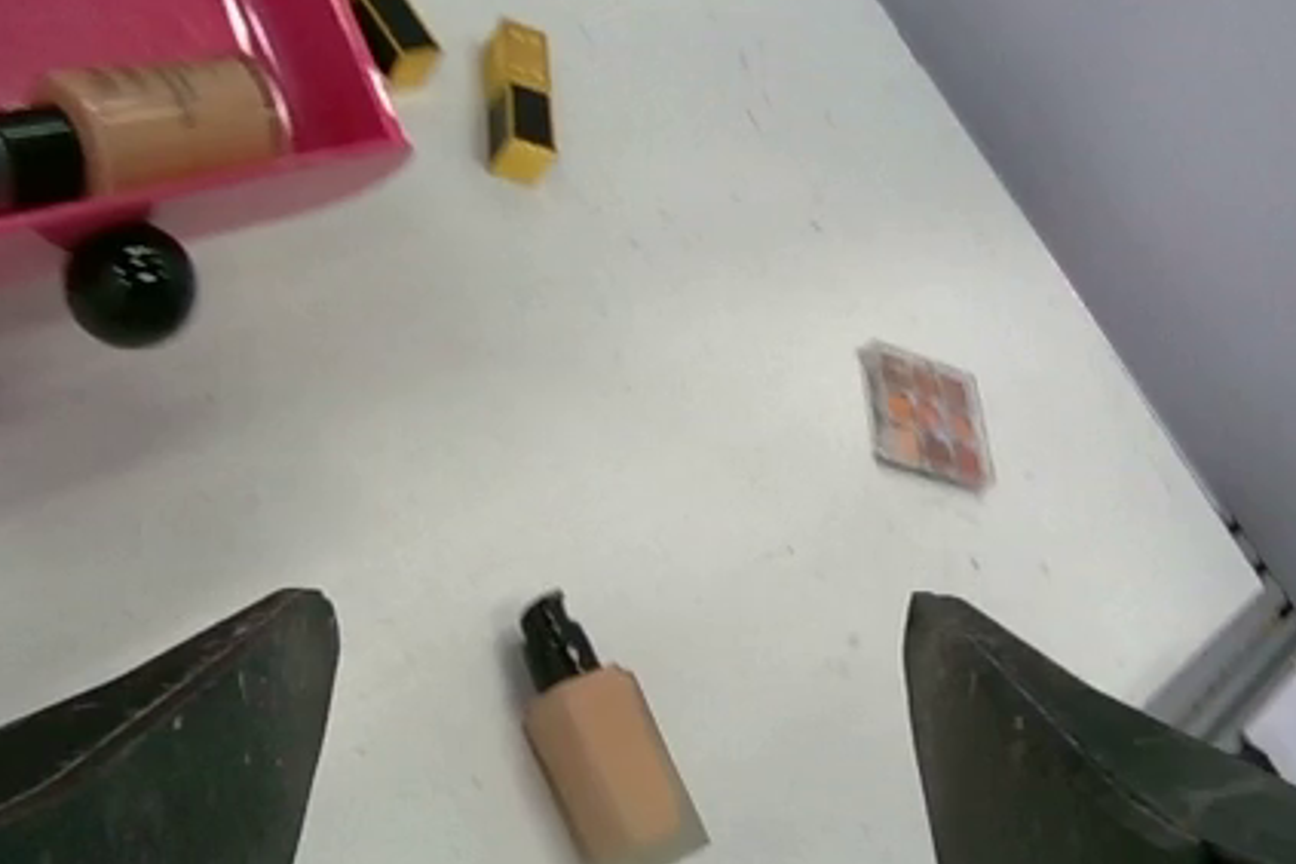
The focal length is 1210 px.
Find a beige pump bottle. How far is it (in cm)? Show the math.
Pixel: (611, 752)
Endpoints: (538, 761), (650, 711)
Span in the image = √((650 − 538)² + (761 − 711)²) = 123 px
True span ≈ 4.2 cm
Depth = focal length × true span ÷ span in the image = 1210 × 4.2 ÷ 123 = 41.3 cm
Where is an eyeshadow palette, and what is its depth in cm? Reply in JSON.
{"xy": [926, 415], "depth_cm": 61.3}
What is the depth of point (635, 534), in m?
0.483
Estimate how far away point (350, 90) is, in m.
0.332
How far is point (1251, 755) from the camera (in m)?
0.631
